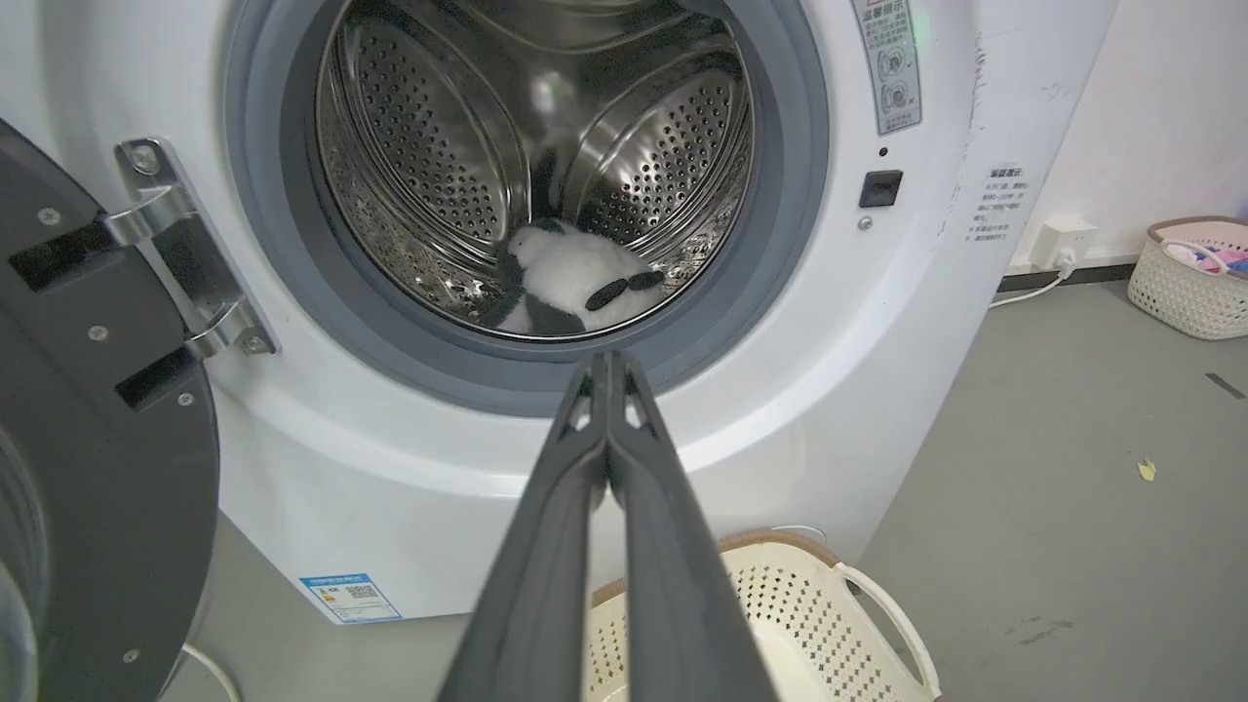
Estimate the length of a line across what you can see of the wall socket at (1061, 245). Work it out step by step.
Physical size ≈ 10.4 cm
Edge pixels: (1051, 269), (1073, 219)
Size in the image = √((1073 - 1051)² + (269 - 219)²) = 55 px
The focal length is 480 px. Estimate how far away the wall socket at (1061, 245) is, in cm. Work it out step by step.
Distance = focal length · physical size / size in the image = 480 · 10.4 / 55 = 90.8 cm
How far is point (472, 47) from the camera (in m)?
0.557
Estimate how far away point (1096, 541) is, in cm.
57.1
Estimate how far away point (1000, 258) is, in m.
0.300
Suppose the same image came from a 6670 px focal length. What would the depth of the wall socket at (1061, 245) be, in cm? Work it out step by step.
Distance = focal length · physical size / size in the image = 6670 · 10.4 / 55 = 1261.2 cm
